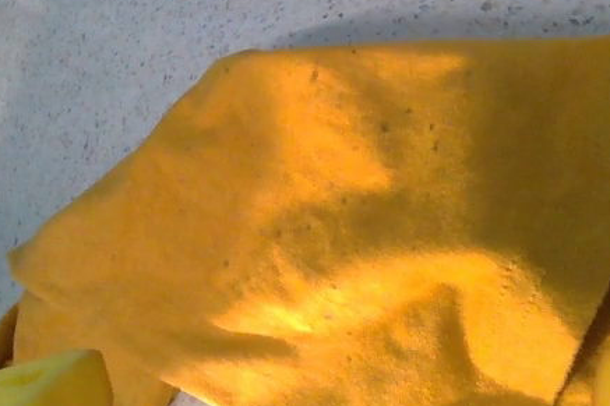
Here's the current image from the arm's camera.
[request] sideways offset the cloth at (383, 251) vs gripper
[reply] Right: 1.0cm.
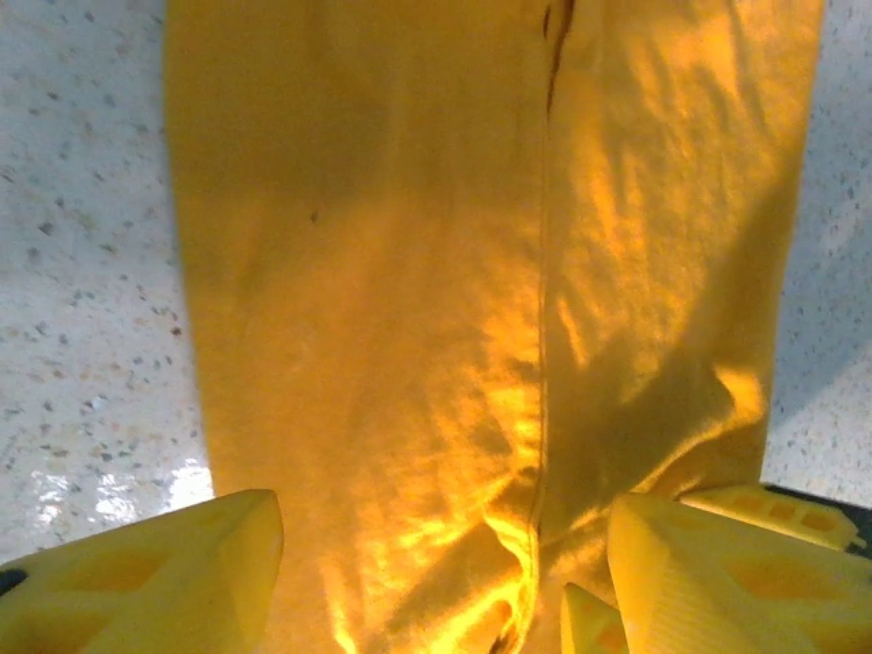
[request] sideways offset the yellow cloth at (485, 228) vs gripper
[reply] Right: 1.2cm.
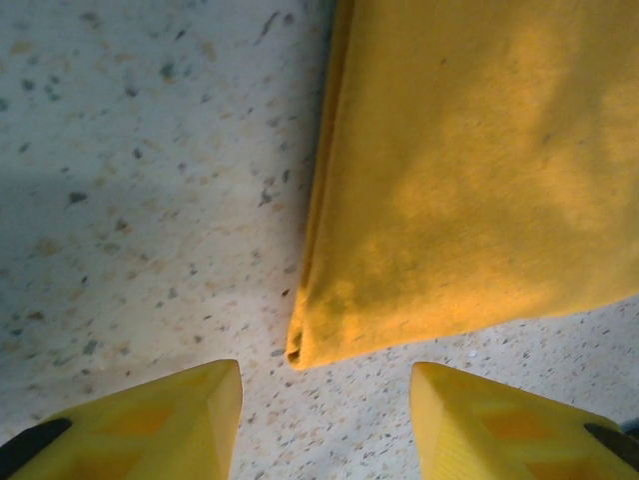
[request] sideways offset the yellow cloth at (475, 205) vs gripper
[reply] Right: 4.2cm.
